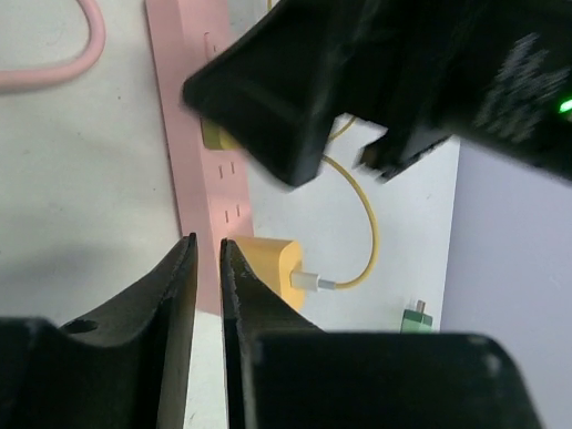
is the yellow plug at column 273, row 258 sitting to the right of the fingers? Answer yes or no.
=> yes
To sit in the horizontal centre of the image, should the pink power strip at column 189, row 12 move right or left?
=> right
Is a 0.03 m forward movement of the gripper going to undershoot the yellow plug at column 273, row 258 with the fingertips? Answer yes or no.
=> yes
